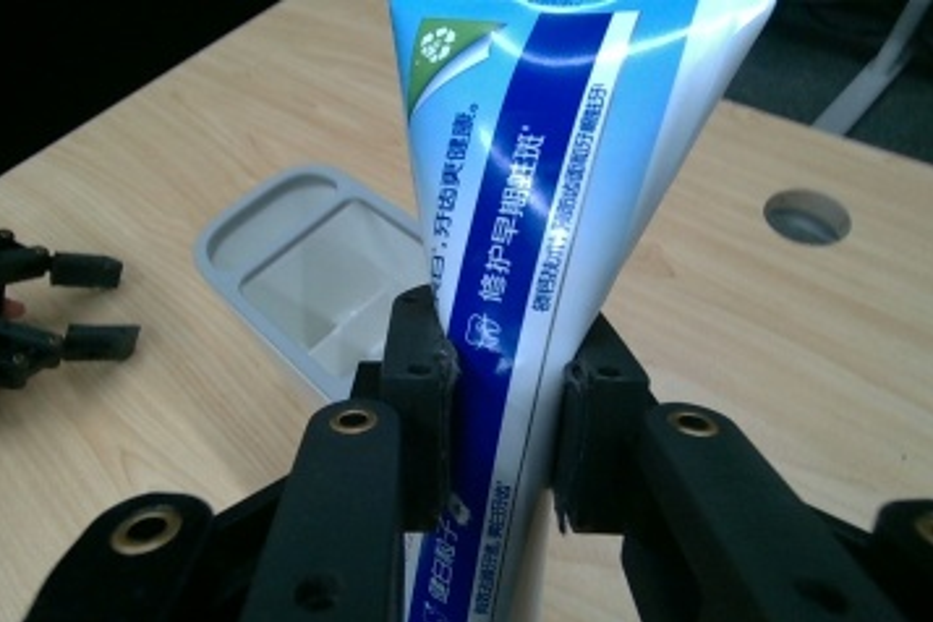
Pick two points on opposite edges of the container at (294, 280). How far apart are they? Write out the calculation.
True size ~ 7.7 cm
Edges: (257, 329), (383, 199)
Size in pixels = sqrt((383 - 257)**2 + (329 - 199)**2) = 181 px
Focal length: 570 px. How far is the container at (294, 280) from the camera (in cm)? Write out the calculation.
Depth = focal length * true size / size in pixels = 570 * 7.7 / 181 = 24.2 cm
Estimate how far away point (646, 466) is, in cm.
7.2
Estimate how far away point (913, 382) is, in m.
0.290
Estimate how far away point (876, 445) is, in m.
0.274
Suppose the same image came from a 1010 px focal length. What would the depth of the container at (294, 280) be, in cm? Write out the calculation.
Depth = focal length * true size / size in pixels = 1010 * 7.7 / 181 = 43.0 cm
